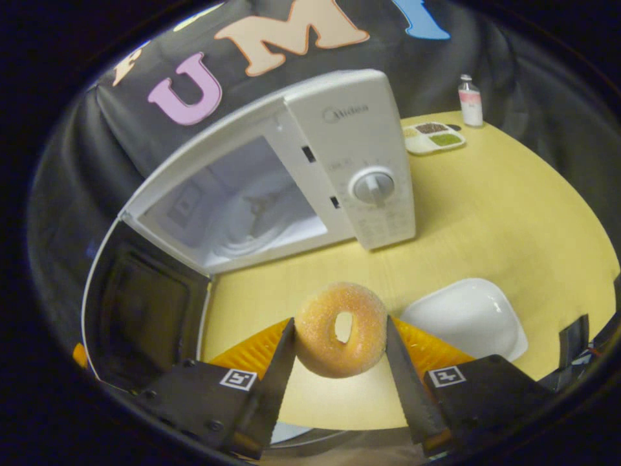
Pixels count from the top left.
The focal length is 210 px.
Estimate depth: the spot at pixel (387, 217). In centimeters, please. No need to be exact.
23 centimeters
Estimate depth: the spot at pixel (232, 274). In centimeters, please. No need to be exact.
40 centimeters
Estimate depth: the spot at pixel (224, 170). In centimeters, please. No need to be exact.
49 centimeters
Estimate depth: the spot at pixel (440, 223). In centimeters, please. No need to be exact.
26 centimeters
Estimate depth: the spot at pixel (479, 270). In centimeters, please. No need to be exact.
19 centimeters
Estimate depth: the spot at pixel (488, 257). In centimeters, please. No need to be exact.
20 centimeters
The spot at pixel (337, 166) is how far from the camera, in centimeters? No need to be exact.
17 centimeters
Work out how far the spot at pixel (232, 274) is from the spot at pixel (224, 170). In centimeters, please. No need to be exact.
30 centimeters
